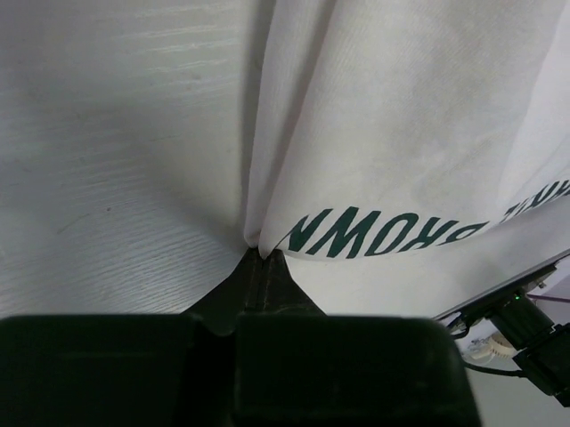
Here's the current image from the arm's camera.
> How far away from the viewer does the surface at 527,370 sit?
The depth is 17.9 inches.
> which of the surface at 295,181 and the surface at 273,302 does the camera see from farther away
That would be the surface at 295,181.
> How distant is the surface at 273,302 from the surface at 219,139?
Straight line: 1.9 inches.
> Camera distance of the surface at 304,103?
Roughly 3.9 inches from the viewpoint.
